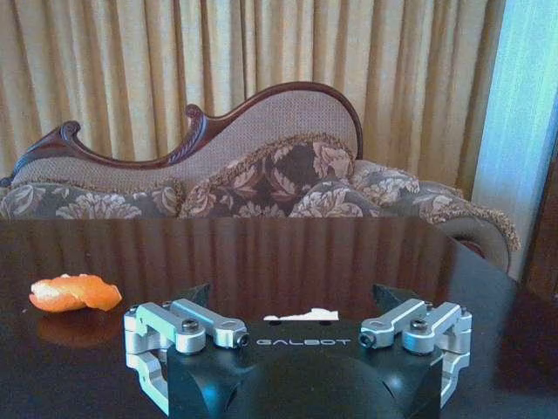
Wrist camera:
From the lens, the orange scrap at (74, 294) is about 260 millimetres away.
The spot at (424, 258) is at a depth of 382 millimetres.
The spot at (201, 92) appears at a camera distance of 2004 millimetres.
The spot at (346, 22) appears at a camera distance of 2018 millimetres.
